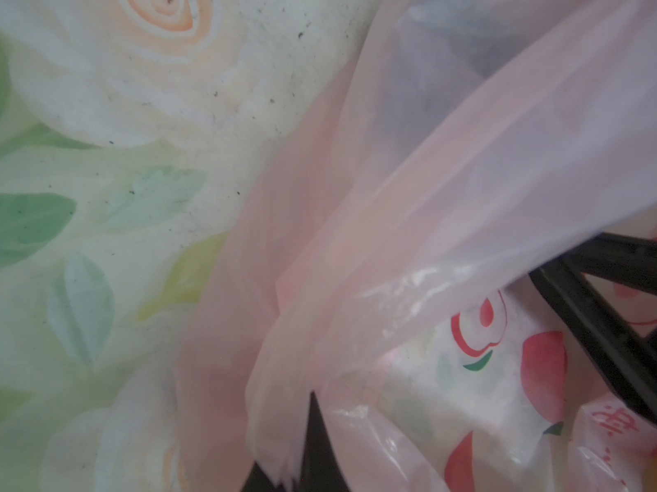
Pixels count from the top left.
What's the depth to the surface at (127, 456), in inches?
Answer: Roughly 3.8 in.
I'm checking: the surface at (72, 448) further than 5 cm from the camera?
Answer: Yep.
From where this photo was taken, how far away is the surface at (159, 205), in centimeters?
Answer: Roughly 10.2 cm.
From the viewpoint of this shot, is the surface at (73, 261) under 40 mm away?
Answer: Nope.
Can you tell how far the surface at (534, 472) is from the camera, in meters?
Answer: Roughly 0.195 m.
